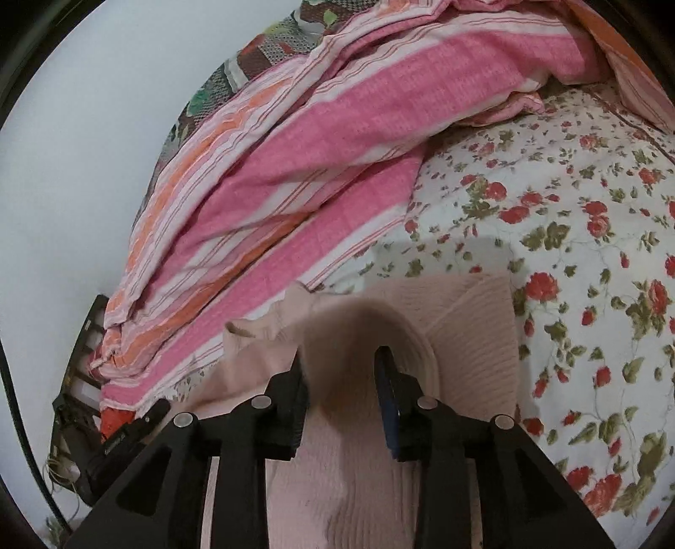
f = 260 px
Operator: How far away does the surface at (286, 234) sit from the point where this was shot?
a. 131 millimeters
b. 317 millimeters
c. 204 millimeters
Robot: b. 317 millimeters
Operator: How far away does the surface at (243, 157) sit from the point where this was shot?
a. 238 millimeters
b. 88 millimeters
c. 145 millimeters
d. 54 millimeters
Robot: a. 238 millimeters
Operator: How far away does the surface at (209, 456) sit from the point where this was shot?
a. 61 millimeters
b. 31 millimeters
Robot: a. 61 millimeters
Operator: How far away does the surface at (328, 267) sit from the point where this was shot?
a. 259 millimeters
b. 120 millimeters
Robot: a. 259 millimeters
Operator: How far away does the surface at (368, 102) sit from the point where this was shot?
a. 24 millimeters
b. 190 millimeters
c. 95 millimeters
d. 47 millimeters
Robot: b. 190 millimeters
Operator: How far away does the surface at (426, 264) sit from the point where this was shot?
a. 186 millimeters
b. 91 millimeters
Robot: a. 186 millimeters
